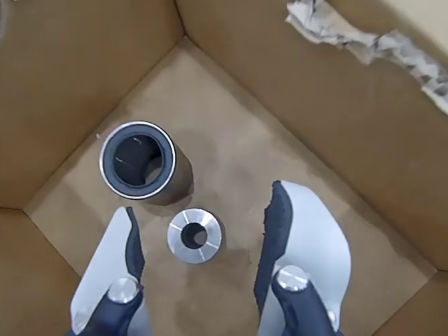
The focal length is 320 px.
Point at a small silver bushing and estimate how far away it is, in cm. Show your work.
Position in the image: (193, 236)
Edges: (173, 216), (215, 254)
Span in the image = sqrt((215 - 173)^2 + (254 - 216)^2) = 57 px
Real span: about 3.8 cm
Distance from the camera = focal length * real span / span in the image = 320 * 3.8 / 57 = 21.3 cm
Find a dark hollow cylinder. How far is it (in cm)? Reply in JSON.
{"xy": [138, 167], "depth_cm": 23.1}
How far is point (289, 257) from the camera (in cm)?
9.1
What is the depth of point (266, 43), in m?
0.18
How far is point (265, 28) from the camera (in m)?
0.17
